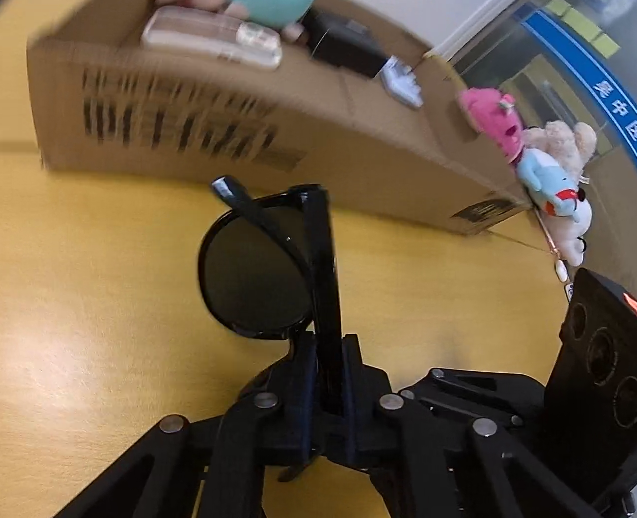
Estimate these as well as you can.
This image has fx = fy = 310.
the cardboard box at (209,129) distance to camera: 14 centimetres
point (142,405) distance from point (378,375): 12 centimetres
